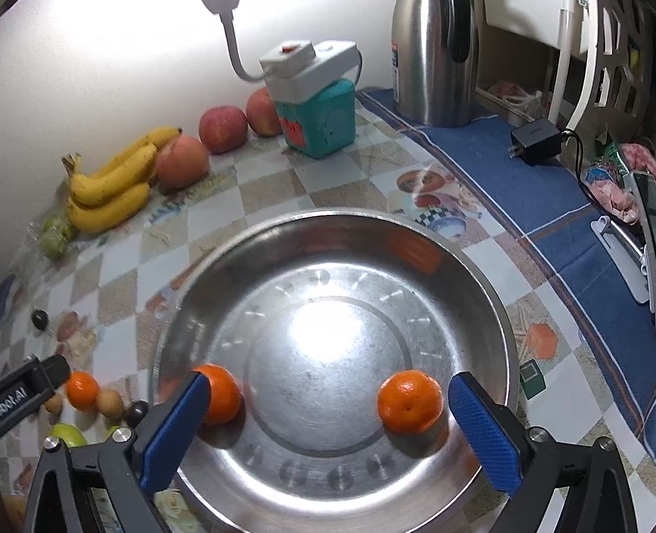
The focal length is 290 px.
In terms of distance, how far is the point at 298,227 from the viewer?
22.3 cm

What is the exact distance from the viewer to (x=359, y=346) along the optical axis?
0.188m

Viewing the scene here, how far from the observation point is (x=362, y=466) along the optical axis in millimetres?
139

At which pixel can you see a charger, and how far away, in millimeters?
(535,140), 266 millimeters

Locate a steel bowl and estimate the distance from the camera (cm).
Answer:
(493,299), 15.8 cm

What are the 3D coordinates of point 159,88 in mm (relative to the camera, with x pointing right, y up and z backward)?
(-265, 292, -333)

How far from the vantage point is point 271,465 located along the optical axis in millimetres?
144

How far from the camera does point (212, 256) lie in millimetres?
210

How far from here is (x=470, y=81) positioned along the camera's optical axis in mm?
313

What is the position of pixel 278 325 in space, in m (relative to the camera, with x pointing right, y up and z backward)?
(-0.037, -0.043, -0.205)

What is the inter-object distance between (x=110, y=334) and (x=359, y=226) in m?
0.258

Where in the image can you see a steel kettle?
[432, 51]

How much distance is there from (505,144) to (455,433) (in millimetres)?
377

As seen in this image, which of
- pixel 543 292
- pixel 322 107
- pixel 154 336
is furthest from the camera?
pixel 322 107

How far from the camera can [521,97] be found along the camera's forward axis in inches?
15.05

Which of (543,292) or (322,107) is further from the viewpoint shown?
(322,107)

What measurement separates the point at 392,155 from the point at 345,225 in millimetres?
152

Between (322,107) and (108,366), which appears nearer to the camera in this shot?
(108,366)

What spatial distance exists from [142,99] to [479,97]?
607 millimetres

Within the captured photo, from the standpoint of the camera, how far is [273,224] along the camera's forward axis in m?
0.221
